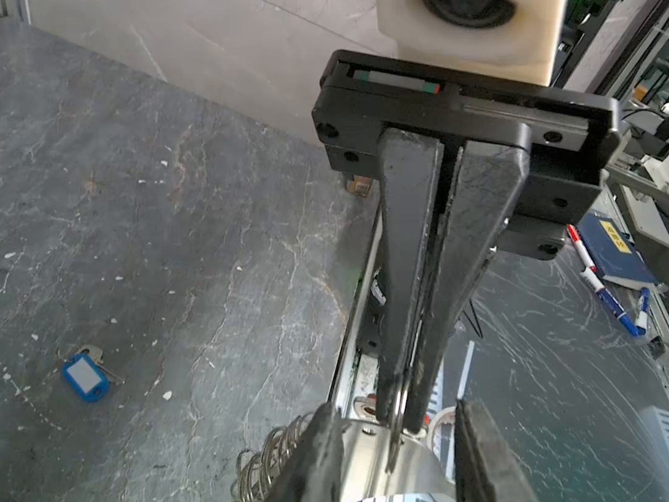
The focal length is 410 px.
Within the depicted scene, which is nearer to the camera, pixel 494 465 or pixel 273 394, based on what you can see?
pixel 494 465

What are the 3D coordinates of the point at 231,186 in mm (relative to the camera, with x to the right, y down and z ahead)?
(-149, -95, 644)

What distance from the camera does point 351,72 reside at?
0.136 meters

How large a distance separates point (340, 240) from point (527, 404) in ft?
1.082

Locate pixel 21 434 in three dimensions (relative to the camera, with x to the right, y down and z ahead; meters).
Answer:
(-0.249, 0.135, 0.406)

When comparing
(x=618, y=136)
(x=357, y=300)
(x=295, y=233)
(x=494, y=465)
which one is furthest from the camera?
(x=295, y=233)

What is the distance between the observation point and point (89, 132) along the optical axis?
63.9 centimetres

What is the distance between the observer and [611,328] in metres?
0.653

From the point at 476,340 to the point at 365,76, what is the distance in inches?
20.09

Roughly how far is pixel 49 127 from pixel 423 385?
685mm

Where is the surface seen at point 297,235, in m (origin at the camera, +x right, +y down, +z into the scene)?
(-0.049, -0.025, 0.616)

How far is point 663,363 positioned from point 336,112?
76.9 cm

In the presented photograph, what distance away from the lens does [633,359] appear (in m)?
0.624

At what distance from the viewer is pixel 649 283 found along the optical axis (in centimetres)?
73.4

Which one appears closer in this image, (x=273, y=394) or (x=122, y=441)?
(x=122, y=441)

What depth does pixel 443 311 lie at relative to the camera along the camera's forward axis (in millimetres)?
115

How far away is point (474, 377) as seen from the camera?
538 mm

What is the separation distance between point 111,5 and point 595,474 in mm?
1010

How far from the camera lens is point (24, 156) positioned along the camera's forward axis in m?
0.584

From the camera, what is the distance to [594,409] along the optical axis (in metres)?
0.549

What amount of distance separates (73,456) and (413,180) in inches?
16.00

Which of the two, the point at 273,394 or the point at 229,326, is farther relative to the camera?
the point at 229,326

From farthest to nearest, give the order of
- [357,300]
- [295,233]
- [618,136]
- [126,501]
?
[295,233]
[357,300]
[126,501]
[618,136]
